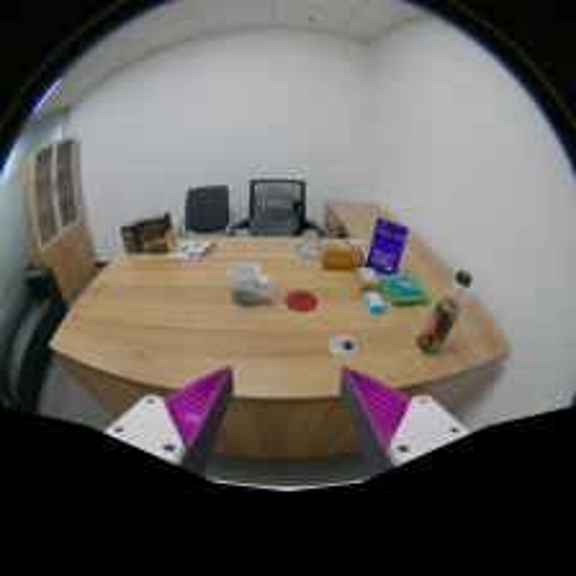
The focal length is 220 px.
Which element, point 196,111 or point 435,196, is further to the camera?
point 196,111

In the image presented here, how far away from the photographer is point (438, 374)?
0.430 meters

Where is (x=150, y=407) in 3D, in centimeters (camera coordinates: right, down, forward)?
(-6.5, 5.7, 7.8)

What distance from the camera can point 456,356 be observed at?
1.538 ft

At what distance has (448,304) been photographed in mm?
411

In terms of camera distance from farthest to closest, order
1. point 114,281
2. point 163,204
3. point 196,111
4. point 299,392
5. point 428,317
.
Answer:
point 163,204
point 196,111
point 114,281
point 428,317
point 299,392

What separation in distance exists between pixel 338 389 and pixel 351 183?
76.44 inches

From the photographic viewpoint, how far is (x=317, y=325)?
1.873 ft

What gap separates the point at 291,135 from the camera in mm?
1618

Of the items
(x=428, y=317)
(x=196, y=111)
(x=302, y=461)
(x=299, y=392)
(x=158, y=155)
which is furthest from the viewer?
(x=158, y=155)

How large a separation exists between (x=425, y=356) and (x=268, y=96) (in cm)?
209.4

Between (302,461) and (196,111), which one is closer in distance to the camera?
(302,461)

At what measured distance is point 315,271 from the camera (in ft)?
2.573

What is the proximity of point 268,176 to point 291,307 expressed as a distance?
63.35 inches

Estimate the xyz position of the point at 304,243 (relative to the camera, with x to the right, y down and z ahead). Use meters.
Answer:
(0.067, -0.192, 0.972)

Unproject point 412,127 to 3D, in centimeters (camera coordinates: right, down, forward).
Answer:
(81.0, -104.7, 100.5)

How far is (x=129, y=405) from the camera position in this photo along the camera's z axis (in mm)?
557

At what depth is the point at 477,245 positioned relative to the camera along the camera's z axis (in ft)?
2.377

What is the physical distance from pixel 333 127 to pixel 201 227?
1447mm

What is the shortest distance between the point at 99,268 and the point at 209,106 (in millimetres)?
2411

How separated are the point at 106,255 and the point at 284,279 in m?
2.701

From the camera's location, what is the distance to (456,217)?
847 millimetres

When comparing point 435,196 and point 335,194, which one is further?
point 335,194
